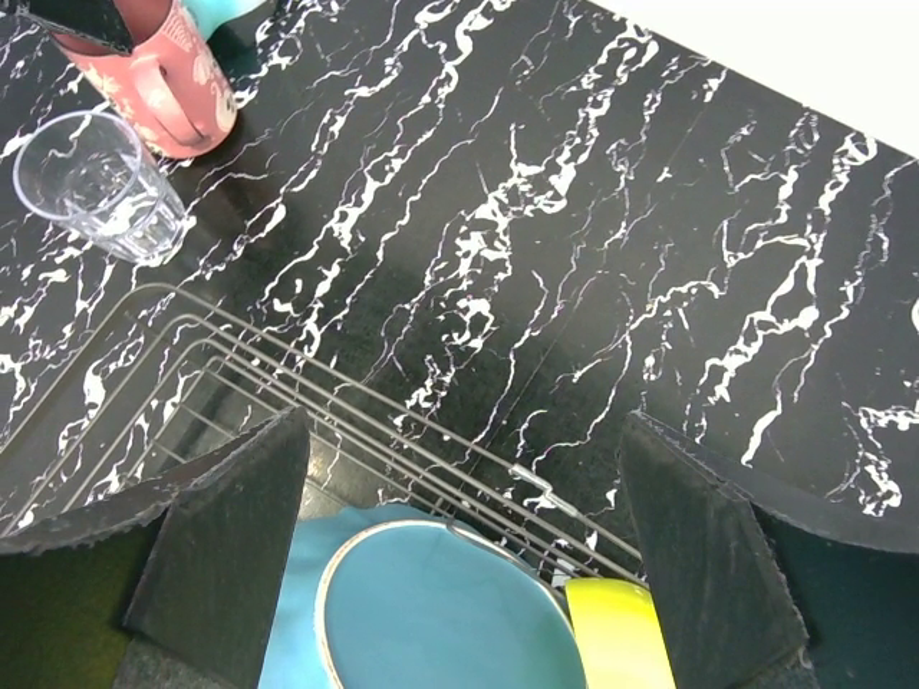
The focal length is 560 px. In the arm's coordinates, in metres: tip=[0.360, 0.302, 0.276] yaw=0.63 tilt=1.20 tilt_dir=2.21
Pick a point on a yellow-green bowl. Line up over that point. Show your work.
Yellow-green bowl: pixel (618, 630)
Where the gripper would land: (470, 499)
Error right in the picture: about 0.069 m
Error up in the picture: about -0.069 m
Picture right, in the arm's axes = (cos(yaw), sin(yaw)) = (cos(0.63), sin(0.63)) = (0.808, 0.589)
Picture up, in the arm's axes = (-sin(yaw), cos(yaw)) = (-0.589, 0.808)
Move = error right * picture right + error up * picture up = 0.069 * (0.808, 0.589) + (-0.069) * (-0.589, 0.808) = (0.096, -0.015) m
New position = tip + move = (0.360, 0.302) + (0.096, -0.015) = (0.456, 0.287) m
Length of the move = sqrt(0.096^2 + (-0.015)^2) = 0.097 m
Already lined up (within 0.02 m)? 0.097 >= 0.02, so no
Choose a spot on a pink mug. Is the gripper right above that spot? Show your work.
Pink mug: pixel (167, 86)
Where the gripper would land: (470, 499)
Error right in the picture: about -0.205 m
Error up in the picture: about 0.268 m
Picture right, in the arm's axes = (cos(yaw), sin(yaw)) = (cos(0.63), sin(0.63)) = (0.808, 0.589)
Picture up, in the arm's axes = (-sin(yaw), cos(yaw)) = (-0.589, 0.808)
Move = error right * picture right + error up * picture up = -0.205 * (0.808, 0.589) + 0.268 * (-0.589, 0.808) = (-0.323, 0.096) m
New position = tip + move = (0.360, 0.302) + (-0.323, 0.096) = (0.037, 0.398) m
Length of the move = sqrt((-0.323)^2 + 0.096^2) = 0.337 m
Lined up (within 0.02 m)? 0.337 >= 0.02, so no
